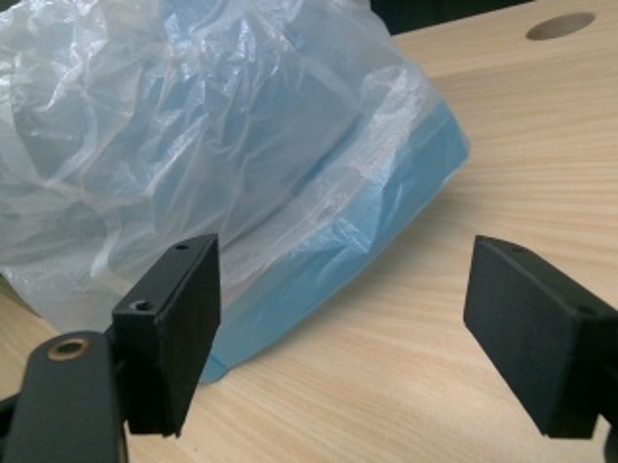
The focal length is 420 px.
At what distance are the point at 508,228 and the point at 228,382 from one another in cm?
15.3

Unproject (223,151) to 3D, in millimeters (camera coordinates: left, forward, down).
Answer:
(36, 174, -33)

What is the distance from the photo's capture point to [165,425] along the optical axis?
71 mm

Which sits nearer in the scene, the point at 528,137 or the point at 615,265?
the point at 615,265

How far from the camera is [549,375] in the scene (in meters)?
0.071

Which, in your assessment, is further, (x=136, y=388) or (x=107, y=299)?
(x=107, y=299)

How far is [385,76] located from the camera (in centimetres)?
20.0

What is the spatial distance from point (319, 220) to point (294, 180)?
0.022 m

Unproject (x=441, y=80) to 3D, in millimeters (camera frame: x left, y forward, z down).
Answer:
(-115, 367, -132)

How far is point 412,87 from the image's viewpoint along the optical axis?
0.640 ft

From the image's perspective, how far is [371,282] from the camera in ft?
0.695

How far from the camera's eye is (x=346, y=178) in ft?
0.632

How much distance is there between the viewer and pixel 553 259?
17.8cm

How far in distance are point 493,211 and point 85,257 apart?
0.193 m

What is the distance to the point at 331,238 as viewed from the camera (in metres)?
0.187

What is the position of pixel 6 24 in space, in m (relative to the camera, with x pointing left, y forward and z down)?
(0.112, 0.152, -0.077)

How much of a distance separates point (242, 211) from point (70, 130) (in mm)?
74

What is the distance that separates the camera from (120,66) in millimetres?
159

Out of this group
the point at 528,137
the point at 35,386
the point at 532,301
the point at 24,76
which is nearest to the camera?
the point at 35,386

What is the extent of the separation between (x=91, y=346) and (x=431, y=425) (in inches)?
4.84

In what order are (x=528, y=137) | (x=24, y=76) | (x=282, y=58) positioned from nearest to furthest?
(x=24, y=76), (x=282, y=58), (x=528, y=137)

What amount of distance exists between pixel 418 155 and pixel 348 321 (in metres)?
0.083

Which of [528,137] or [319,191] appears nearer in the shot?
[319,191]
